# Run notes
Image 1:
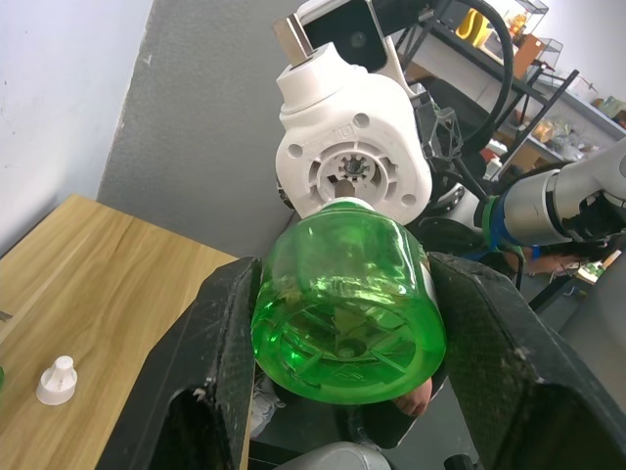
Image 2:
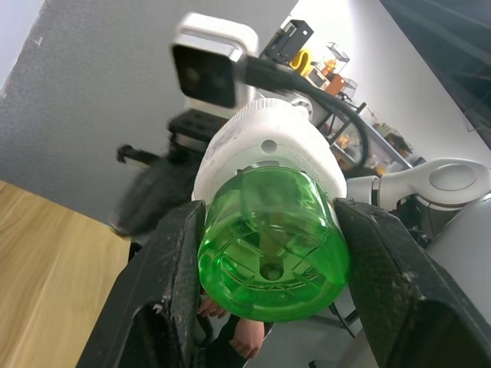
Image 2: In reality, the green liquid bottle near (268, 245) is 1.6 inches wide.
